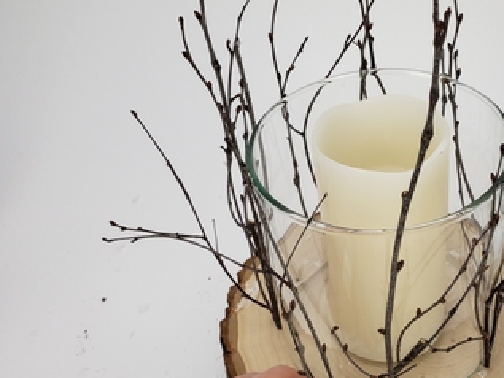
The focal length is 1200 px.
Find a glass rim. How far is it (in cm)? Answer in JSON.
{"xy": [380, 231], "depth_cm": 69.0}
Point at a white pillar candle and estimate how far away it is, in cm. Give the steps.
Pixel: (376, 202)
Endpoints: (376, 97), (382, 361)
Size in the image = sqrt((382 - 376)^2 + (361 - 97)^2) = 264 px
True size: about 16.8 cm
Distance = focal length * true size / size in the image = 1200 * 16.8 / 264 = 76.4 cm
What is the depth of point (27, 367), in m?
0.92
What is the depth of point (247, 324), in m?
0.85
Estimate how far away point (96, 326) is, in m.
0.95
